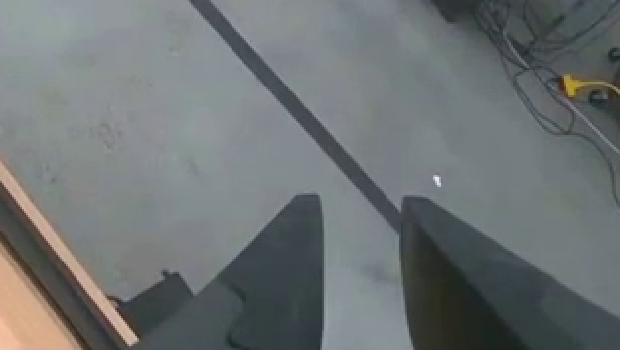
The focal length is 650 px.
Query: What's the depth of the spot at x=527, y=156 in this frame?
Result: The distance between the lens and the spot at x=527, y=156 is 2.53 m.
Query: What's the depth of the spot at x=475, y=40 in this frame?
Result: The distance between the lens and the spot at x=475, y=40 is 2.77 m.
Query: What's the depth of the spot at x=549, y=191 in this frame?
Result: The distance between the lens and the spot at x=549, y=191 is 2.49 m.
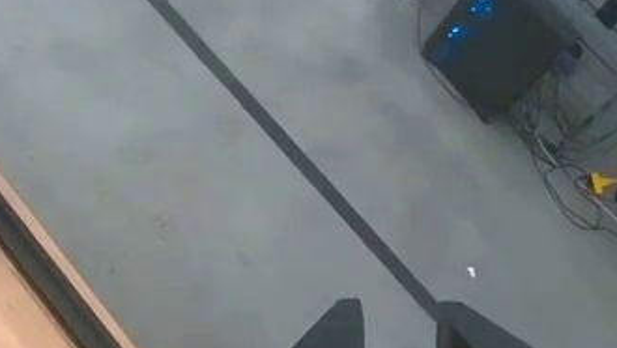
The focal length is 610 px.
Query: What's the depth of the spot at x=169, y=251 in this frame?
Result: The distance between the lens and the spot at x=169, y=251 is 1.60 m.
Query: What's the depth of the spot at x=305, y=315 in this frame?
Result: The distance between the lens and the spot at x=305, y=315 is 1.68 m.
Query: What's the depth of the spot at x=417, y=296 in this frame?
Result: The distance between the lens and the spot at x=417, y=296 is 1.92 m.
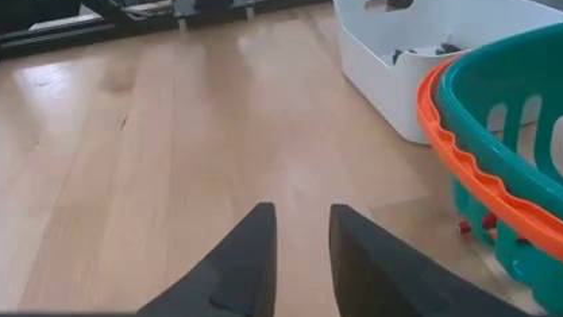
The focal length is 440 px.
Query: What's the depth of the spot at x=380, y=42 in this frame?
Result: The distance between the lens and the spot at x=380, y=42 is 0.50 m.
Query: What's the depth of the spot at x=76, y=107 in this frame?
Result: The distance between the lens and the spot at x=76, y=107 is 0.49 m.
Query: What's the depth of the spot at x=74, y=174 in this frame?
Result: The distance between the lens and the spot at x=74, y=174 is 0.38 m.
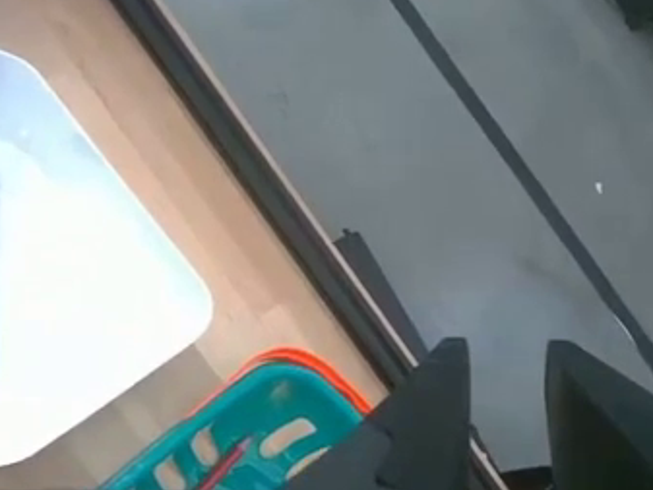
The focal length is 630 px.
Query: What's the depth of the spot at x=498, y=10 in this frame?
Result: The distance between the lens and the spot at x=498, y=10 is 2.14 m.
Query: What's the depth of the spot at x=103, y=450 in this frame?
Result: The distance between the lens and the spot at x=103, y=450 is 0.40 m.
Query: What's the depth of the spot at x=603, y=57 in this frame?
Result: The distance between the lens and the spot at x=603, y=57 is 2.31 m.
